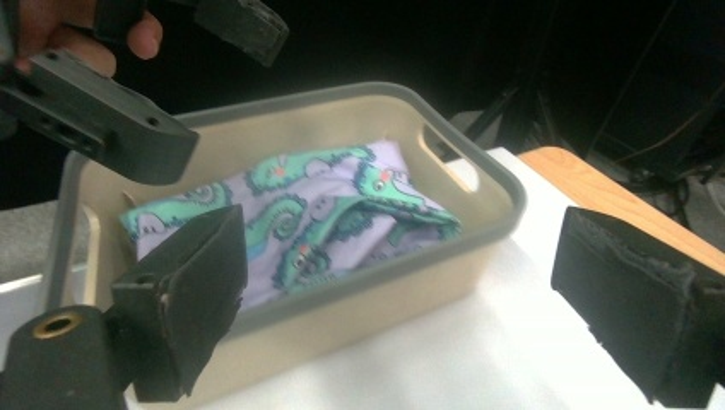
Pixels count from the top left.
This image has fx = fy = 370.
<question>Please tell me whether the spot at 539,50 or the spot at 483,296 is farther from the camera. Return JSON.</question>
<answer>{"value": "spot at 539,50"}</answer>
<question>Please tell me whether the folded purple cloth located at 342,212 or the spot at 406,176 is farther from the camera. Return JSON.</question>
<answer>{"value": "spot at 406,176"}</answer>
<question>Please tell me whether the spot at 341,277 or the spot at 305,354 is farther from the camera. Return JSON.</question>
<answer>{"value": "spot at 305,354"}</answer>
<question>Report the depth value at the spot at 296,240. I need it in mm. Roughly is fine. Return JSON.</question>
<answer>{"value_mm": 258}</answer>
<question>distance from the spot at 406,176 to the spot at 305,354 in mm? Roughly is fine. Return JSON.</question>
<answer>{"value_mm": 166}</answer>
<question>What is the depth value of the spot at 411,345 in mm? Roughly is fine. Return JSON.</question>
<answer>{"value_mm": 249}</answer>
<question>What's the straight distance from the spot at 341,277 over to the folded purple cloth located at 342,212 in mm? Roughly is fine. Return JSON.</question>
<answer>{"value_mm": 75}</answer>
